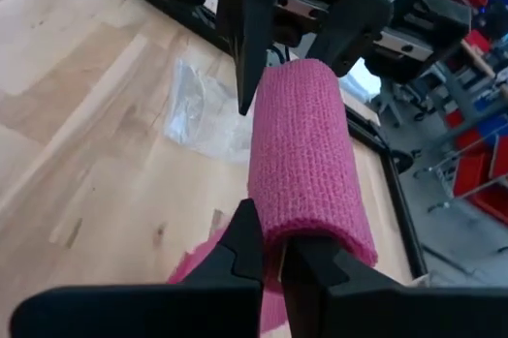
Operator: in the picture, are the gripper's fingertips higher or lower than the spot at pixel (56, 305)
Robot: Higher
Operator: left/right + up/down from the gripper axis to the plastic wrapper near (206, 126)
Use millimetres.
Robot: 56 mm to the left / 45 mm down
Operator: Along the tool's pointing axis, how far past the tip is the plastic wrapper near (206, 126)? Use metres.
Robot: Approximately 0.316 m
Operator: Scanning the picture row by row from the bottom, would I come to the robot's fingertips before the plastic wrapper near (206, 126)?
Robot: Yes
